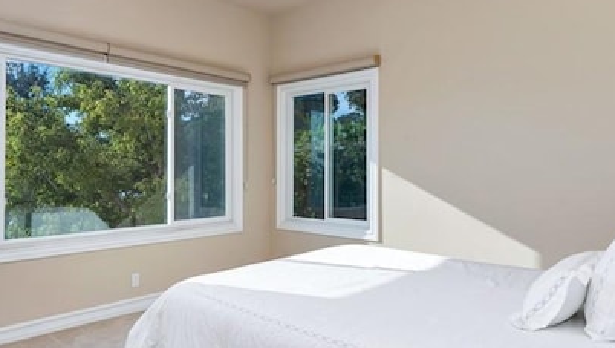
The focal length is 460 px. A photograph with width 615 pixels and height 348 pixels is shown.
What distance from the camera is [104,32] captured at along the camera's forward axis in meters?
3.60

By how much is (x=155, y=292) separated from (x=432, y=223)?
2.39 m

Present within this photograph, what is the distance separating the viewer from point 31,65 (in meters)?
3.28

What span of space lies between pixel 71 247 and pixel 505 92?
11.1 ft

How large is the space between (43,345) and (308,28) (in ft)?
11.4

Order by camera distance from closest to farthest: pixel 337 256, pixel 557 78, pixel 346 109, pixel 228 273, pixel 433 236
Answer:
pixel 228 273 < pixel 337 256 < pixel 557 78 < pixel 433 236 < pixel 346 109

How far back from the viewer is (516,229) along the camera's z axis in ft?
11.0

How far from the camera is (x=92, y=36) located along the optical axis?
3.52 meters

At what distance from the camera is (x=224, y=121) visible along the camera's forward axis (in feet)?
15.2

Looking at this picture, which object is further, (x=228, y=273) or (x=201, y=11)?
(x=201, y=11)

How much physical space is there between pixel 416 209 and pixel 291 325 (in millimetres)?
2544

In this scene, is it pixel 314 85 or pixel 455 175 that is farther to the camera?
pixel 314 85

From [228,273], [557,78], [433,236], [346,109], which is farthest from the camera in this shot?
[346,109]

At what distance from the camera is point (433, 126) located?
374 cm

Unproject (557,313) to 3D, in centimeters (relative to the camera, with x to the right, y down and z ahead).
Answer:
(75, 42, 144)

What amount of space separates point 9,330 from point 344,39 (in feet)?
11.5

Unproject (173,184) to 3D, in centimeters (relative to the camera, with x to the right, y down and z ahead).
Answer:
(-123, 10, 421)

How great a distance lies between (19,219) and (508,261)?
11.4 feet

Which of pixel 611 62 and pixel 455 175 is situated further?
pixel 455 175

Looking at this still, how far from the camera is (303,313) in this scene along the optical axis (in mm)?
1568

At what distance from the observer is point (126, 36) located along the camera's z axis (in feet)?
12.3

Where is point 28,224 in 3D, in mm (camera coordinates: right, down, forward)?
(-2013, 364, 3272)

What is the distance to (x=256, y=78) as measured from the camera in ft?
15.7
